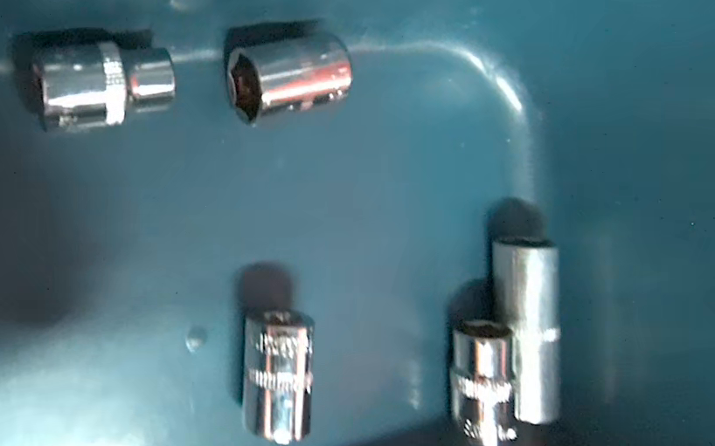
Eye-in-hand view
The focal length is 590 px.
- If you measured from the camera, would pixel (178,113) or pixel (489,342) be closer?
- pixel (178,113)
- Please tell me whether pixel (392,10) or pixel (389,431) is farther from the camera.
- pixel (389,431)
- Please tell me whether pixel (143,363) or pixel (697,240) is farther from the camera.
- pixel (697,240)
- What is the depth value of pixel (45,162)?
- 118 mm
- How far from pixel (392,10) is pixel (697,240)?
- 96 mm
